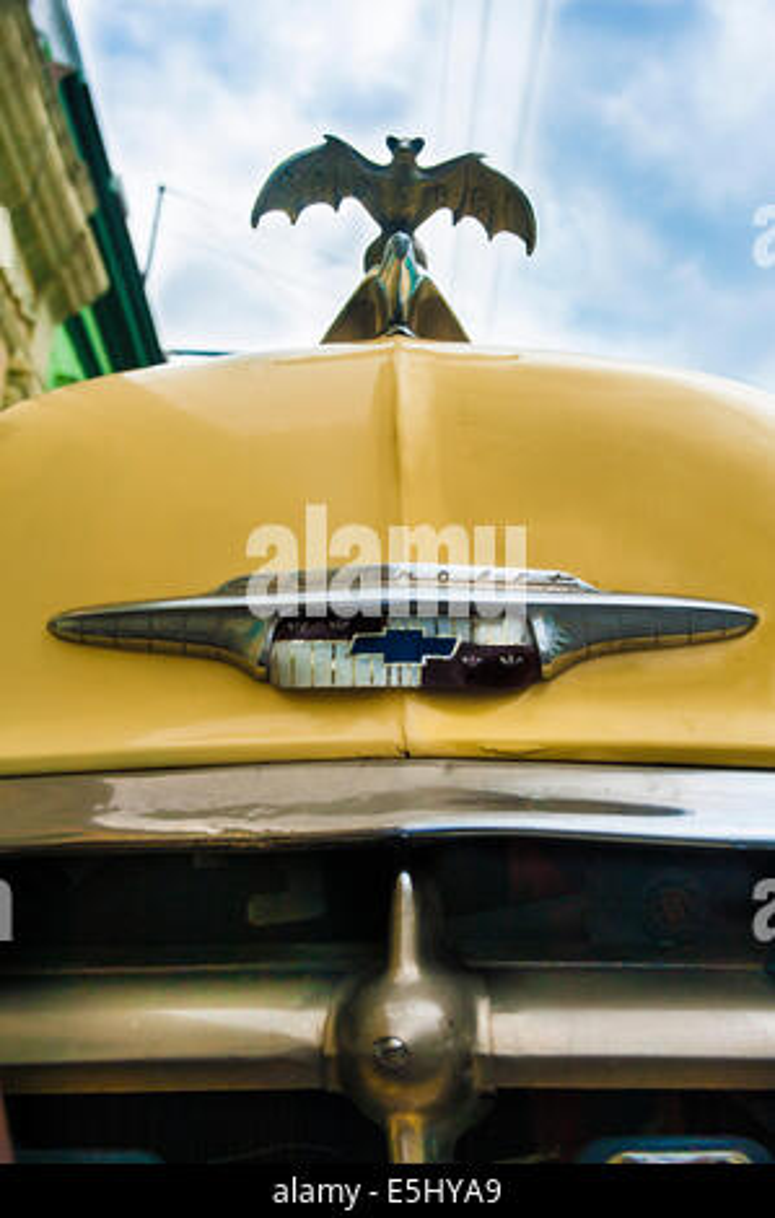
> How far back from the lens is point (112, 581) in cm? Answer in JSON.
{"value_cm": 88}
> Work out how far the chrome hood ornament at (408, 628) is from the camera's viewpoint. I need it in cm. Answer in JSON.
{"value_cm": 83}
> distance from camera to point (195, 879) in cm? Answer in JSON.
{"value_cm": 83}
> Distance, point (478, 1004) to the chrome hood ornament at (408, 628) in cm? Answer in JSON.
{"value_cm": 23}
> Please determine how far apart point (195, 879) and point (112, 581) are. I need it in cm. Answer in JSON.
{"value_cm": 21}
